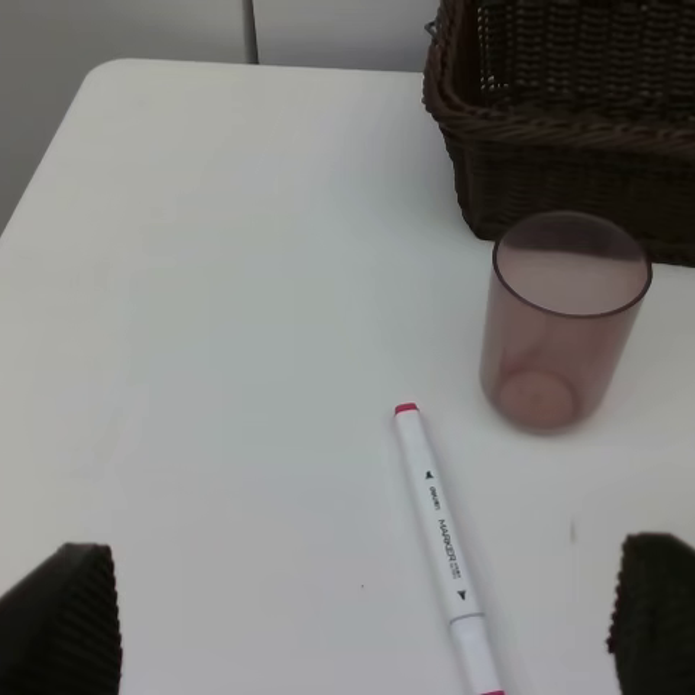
For a 4 cm opening, is the mauve cup at x=563, y=323 narrow enough?
Answer:
No
How long is the mauve cup at x=563, y=323 at its longest point (centimeters)?
Answer:
10.1 cm
What's the distance from my viewpoint to the dark brown basket at x=594, y=129 (centimeters)?
Answer:
41.2 cm
